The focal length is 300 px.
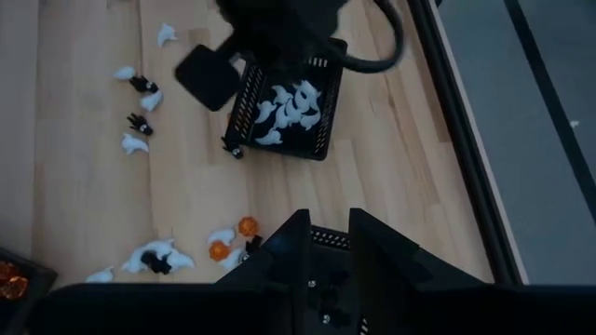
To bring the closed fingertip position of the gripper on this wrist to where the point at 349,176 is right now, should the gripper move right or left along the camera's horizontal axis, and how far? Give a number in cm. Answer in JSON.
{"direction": "right", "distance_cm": 5.3}

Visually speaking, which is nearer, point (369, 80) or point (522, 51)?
point (369, 80)

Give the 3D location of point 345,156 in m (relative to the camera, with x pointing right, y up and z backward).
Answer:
(0.058, 0.014, -0.388)

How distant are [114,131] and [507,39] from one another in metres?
1.816

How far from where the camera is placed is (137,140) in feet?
1.238

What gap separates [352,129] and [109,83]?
325 mm

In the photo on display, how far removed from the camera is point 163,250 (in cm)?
34.1

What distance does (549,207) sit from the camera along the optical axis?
51.89 inches

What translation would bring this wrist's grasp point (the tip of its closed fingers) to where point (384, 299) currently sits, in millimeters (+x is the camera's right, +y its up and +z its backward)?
(11, -14, 33)

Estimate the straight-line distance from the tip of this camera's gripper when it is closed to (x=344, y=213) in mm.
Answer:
268

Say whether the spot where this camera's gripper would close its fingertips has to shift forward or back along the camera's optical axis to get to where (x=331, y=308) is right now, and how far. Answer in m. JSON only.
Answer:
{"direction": "forward", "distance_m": 0.226}

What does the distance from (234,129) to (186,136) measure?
0.082 metres

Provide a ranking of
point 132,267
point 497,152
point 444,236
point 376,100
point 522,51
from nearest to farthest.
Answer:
1. point 132,267
2. point 444,236
3. point 376,100
4. point 497,152
5. point 522,51

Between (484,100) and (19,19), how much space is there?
1620 millimetres

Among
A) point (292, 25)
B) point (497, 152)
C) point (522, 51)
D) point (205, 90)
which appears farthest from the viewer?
point (522, 51)

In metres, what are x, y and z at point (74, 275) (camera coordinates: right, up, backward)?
(-0.252, -0.121, -0.339)

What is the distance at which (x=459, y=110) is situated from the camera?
39.5 cm

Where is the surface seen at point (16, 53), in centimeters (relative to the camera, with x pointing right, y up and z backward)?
(-37.6, 15.2, -40.3)

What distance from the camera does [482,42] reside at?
151.0 centimetres

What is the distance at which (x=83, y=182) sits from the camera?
36.5 cm

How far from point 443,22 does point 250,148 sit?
61.71 inches

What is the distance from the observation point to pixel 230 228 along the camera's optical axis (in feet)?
1.183

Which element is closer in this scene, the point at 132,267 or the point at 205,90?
the point at 205,90

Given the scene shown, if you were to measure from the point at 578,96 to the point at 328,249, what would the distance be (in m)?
1.773

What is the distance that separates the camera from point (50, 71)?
399 mm

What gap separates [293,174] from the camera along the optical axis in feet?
1.246
